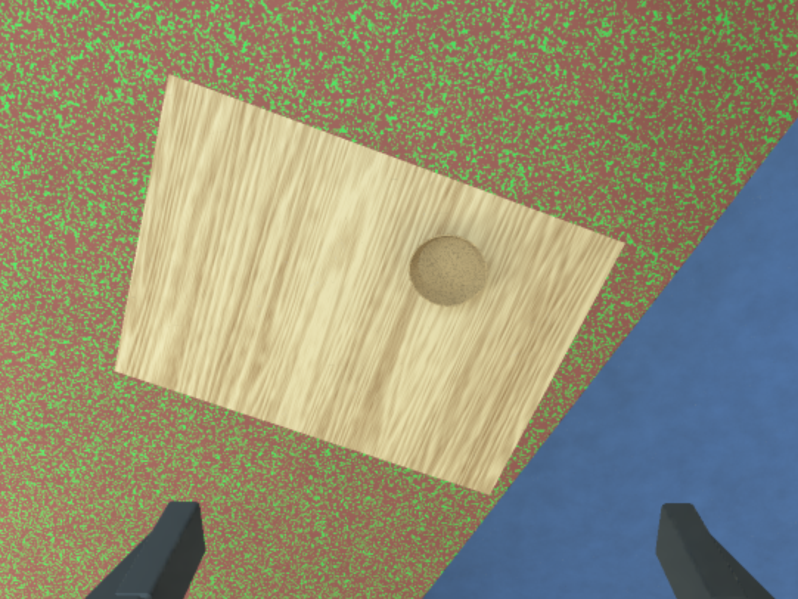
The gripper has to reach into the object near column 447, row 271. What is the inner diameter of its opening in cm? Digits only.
5.8
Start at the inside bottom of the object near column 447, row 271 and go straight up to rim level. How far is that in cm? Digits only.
1.2
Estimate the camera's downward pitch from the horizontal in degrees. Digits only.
63
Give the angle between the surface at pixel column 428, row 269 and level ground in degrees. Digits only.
1
